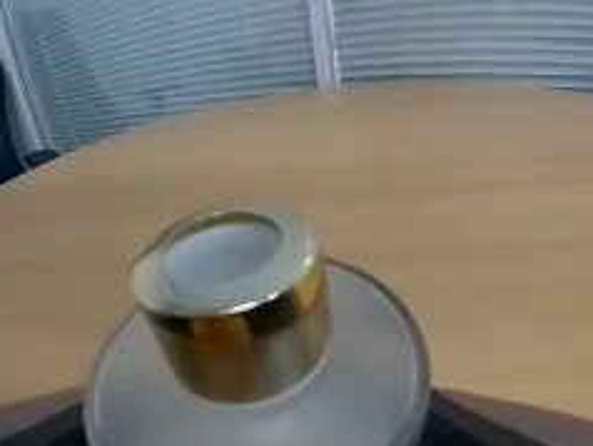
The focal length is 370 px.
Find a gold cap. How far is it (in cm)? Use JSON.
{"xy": [230, 290], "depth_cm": 5.6}
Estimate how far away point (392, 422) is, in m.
0.06
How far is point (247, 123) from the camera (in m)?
0.56
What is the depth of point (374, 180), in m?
0.31
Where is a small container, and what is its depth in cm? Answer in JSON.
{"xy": [257, 399], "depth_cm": 6.3}
